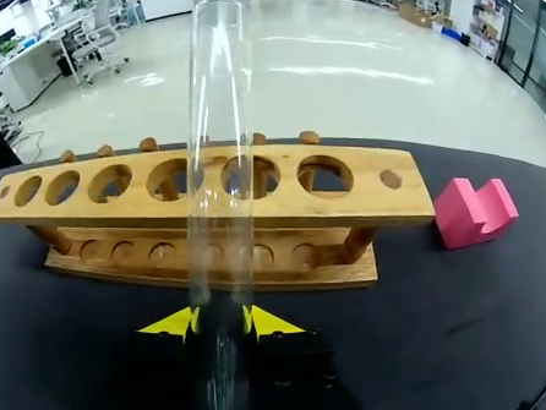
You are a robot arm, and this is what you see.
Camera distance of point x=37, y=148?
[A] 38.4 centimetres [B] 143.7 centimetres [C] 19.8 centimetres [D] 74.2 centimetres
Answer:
B
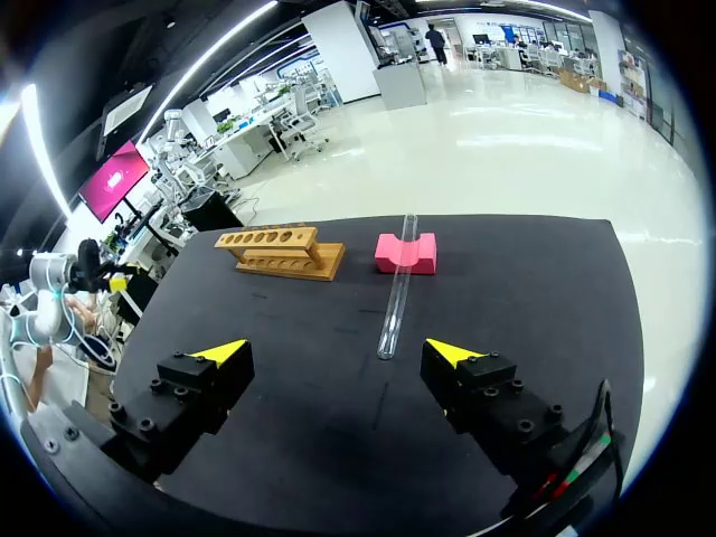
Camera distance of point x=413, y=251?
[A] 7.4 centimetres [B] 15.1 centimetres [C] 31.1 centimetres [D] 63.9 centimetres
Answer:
C
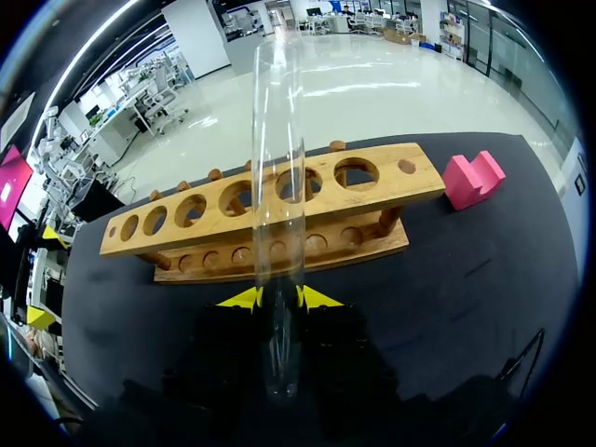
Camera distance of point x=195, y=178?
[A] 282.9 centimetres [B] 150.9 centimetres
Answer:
B
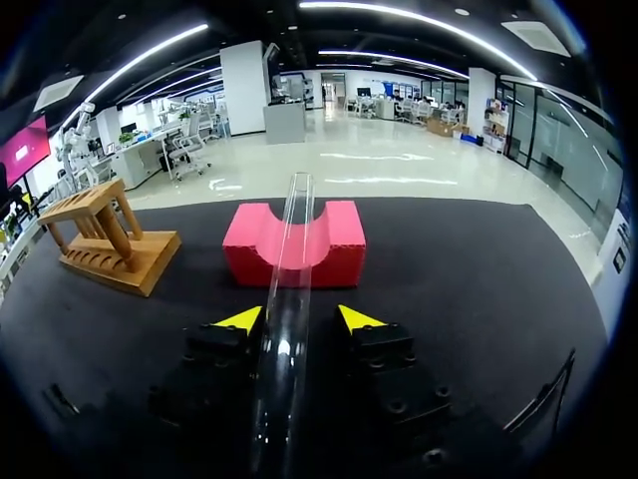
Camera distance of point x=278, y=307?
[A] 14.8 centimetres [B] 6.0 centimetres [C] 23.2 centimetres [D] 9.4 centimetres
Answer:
D
